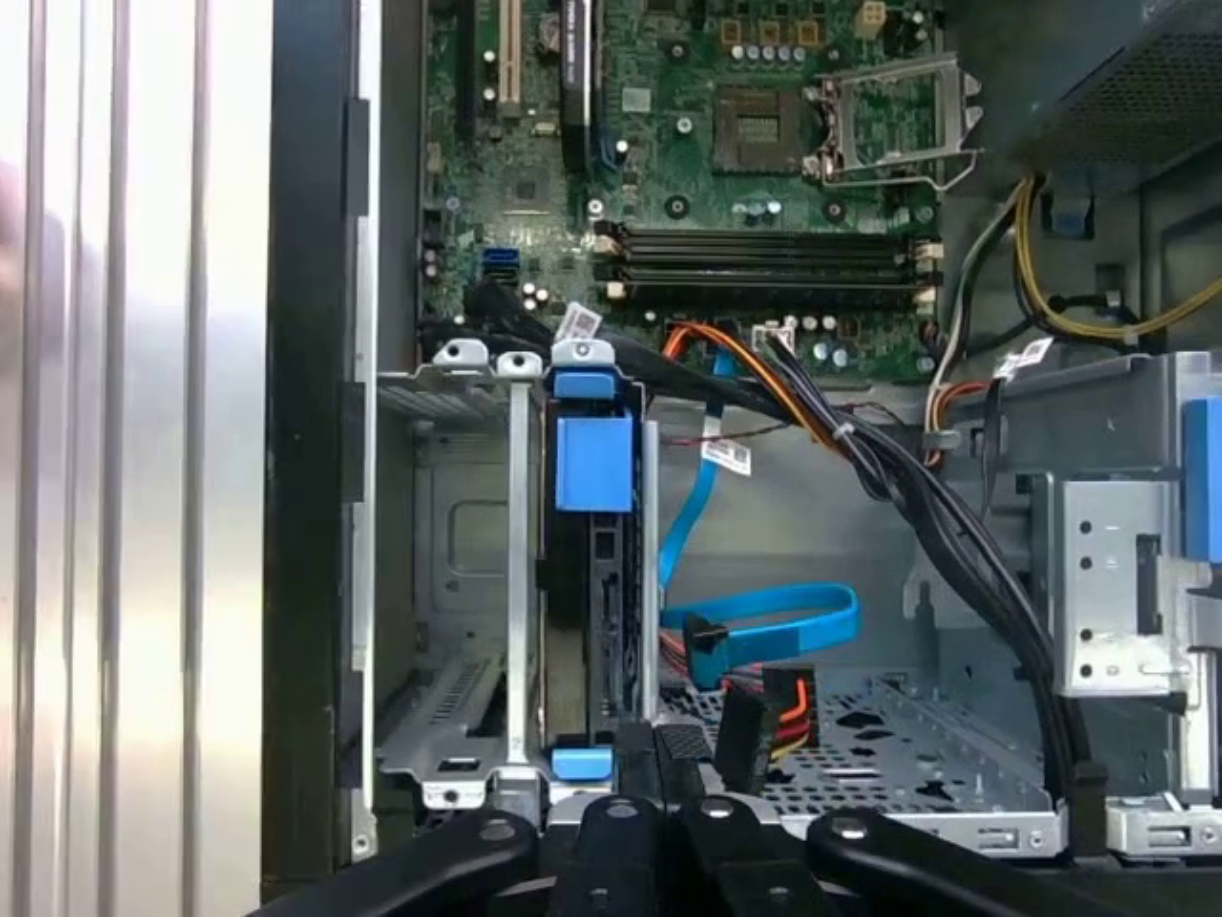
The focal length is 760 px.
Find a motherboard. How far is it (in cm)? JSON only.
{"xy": [652, 163], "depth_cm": 35.7}
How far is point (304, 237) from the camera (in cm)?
19.4
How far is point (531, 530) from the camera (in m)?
0.220
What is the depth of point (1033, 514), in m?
0.362
